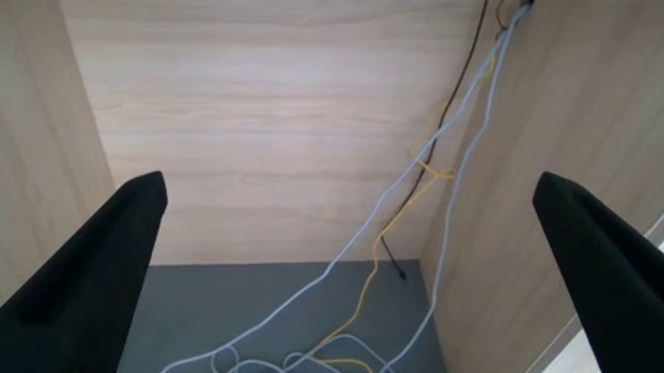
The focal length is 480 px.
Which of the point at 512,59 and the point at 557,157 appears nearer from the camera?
the point at 557,157

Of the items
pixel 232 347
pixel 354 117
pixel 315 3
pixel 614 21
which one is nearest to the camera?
pixel 614 21

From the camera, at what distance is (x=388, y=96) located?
960 millimetres

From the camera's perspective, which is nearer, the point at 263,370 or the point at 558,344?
the point at 558,344

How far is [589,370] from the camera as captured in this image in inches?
30.23

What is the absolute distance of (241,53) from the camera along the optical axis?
87.3cm

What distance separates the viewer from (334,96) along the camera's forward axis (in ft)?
3.12

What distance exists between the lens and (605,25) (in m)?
0.64

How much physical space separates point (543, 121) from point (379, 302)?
62.5cm

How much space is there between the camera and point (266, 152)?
3.373 ft

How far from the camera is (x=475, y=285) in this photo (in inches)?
38.63

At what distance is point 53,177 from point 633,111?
793mm

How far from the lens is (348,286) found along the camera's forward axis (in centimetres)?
123.8

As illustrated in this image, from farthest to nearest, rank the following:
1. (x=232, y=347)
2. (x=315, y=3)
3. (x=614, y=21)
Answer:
(x=232, y=347)
(x=315, y=3)
(x=614, y=21)

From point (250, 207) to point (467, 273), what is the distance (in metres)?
0.49

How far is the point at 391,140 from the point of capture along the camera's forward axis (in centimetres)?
103.5

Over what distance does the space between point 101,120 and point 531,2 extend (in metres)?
0.78

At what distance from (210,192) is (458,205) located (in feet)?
1.75

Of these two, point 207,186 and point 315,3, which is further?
point 207,186

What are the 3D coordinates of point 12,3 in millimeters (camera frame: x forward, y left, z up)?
(650, 413, 237)

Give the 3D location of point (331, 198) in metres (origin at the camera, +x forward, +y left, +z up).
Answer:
(1.138, -0.001, -0.029)

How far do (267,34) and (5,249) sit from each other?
0.51 meters

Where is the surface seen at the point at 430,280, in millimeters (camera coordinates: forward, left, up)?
(1228, -243, -234)
